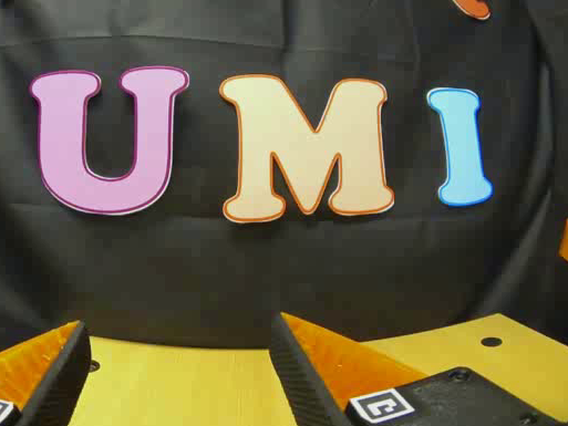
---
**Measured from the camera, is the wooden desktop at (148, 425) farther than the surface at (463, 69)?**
no

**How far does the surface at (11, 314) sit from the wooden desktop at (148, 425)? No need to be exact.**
approx 42 cm

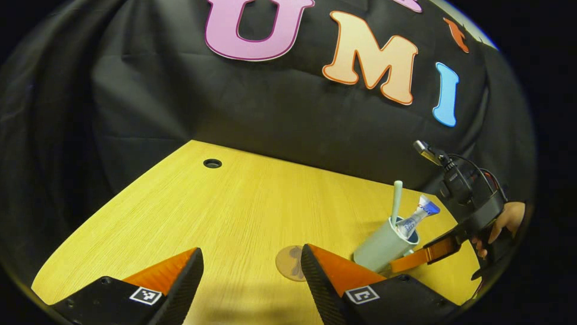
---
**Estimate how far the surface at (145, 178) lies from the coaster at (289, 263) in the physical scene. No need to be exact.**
About 37 cm.

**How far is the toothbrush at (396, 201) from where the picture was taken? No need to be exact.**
The toothbrush at (396, 201) sits about 26 cm away.

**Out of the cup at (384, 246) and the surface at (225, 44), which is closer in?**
The cup at (384, 246) sits closer.

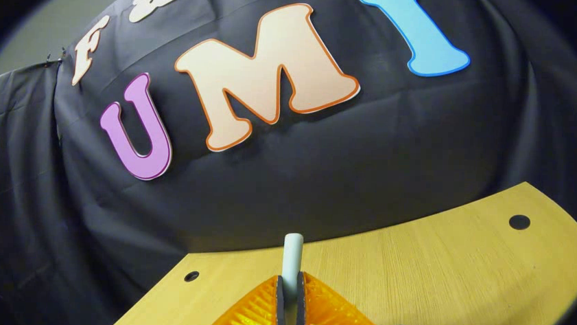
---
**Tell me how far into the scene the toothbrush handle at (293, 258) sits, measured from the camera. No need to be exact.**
14 cm, roughly.

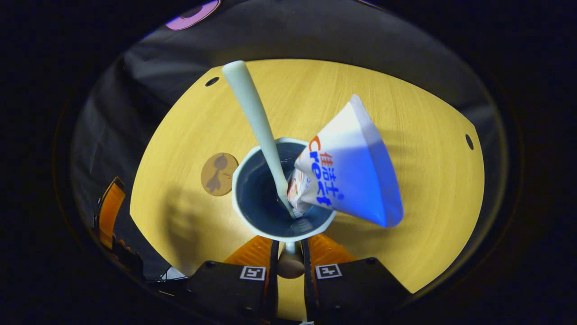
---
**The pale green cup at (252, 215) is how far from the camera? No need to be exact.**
I'd estimate 10 cm.

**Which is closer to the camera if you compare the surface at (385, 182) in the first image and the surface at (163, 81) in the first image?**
The surface at (163, 81) in the first image is nearer.

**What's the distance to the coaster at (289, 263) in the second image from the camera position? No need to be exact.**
Roughly 26 cm from the viewpoint.

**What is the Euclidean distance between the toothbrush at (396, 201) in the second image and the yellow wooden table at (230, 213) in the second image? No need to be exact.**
roughly 30 cm

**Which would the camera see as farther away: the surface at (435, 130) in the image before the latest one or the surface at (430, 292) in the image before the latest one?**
The surface at (435, 130) in the image before the latest one is farther.

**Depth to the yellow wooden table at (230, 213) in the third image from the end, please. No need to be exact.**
About 34 cm from the camera.

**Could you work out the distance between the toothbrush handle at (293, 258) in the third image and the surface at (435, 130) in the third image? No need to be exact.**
Estimated: 43 cm.

